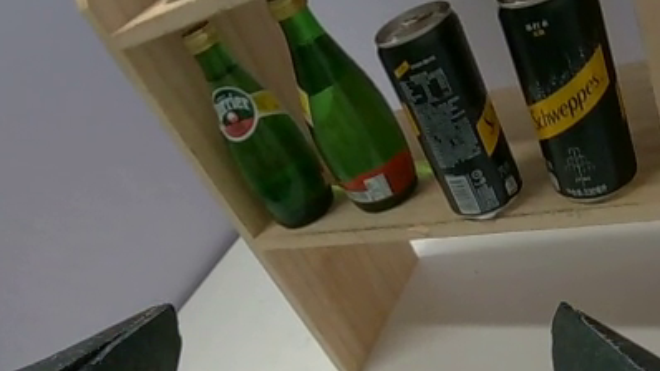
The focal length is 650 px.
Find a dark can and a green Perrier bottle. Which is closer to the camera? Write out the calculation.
Dark can: at (549, 14), depth ≈ 35.7 cm
Green Perrier bottle: at (359, 136), depth ≈ 50.3 cm
Compare the depths: 35.7 < 50.3
Closer: dark can
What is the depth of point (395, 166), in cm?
52.4
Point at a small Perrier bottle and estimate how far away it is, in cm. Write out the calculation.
Position in the image: (274, 154)
Edges: (226, 141), (281, 106)
Size in pixels = √((281 − 226)² + (141 − 106)²) = 65 px
Physical size ≈ 5.3 cm
Distance from the camera = focal length × physical size ÷ size in pixels = 650 × 5.3 ÷ 65 = 53.0 cm
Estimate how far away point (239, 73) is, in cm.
52.6
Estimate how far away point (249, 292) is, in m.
0.967
